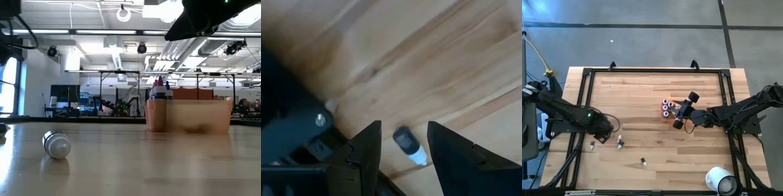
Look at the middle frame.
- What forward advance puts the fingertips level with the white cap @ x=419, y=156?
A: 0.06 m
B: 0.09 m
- A
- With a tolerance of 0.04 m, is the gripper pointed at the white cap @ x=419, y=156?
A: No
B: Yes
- A
